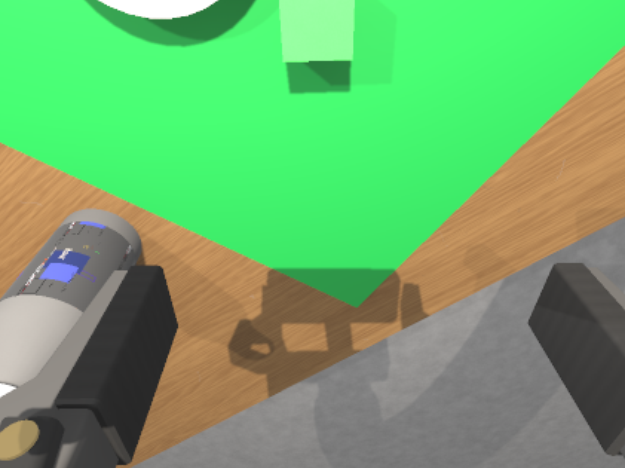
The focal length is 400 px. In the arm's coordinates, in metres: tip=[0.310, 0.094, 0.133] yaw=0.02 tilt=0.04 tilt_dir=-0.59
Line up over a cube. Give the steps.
Cube: at (316, 17)
Where the gripper would land: (314, 69)
Gap right in the image ≈ 0.000 m
Gap up in the image ≈ 0.031 m
Image right, in the arm's axes = (cos(yaw), sin(yaw)) = (cos(0.02), sin(0.02)) = (1.000, 0.020)
Image up, in the arm's axes = (-sin(yaw), cos(yaw)) = (-0.020, 1.000)
Move = gap right · image right + gap up · image up = 0.000 · (1.000, 0.020) + 0.031 · (-0.020, 1.000) = (-0.001, 0.031) m
Goal = tip + move = (0.310, 0.094) + (-0.001, 0.031) = (0.309, 0.125) m
Distance to move = √((-0.001)² + 0.031²) = 0.031 m
Lined up before the move (within 0.02 m)? 0.031 ≥ 0.02, so no
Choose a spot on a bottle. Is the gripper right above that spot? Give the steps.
Bottle: at (45, 303)
Where the gripper would land: (314, 69)
Gap right in the image ≈ -0.141 m
Gap up in the image ≈ -0.091 m
Image right, in the arm's axes = (cos(yaw), sin(yaw)) = (cos(0.02), sin(0.02)) = (1.000, 0.020)
Image up, in the arm's axes = (-sin(yaw), cos(yaw)) = (-0.020, 1.000)
Move = gap right · image right + gap up · image up = -0.141 · (1.000, 0.020) + (-0.091) · (-0.020, 1.000) = (-0.139, -0.094) m
Goal = tip + move = (0.310, 0.094) + (-0.139, -0.094) = (0.171, 0.000) m
Distance to move = √((-0.139)² + (-0.094)²) = 0.168 m
Lined up (within 0.02 m)? 0.168 ≥ 0.02, so no
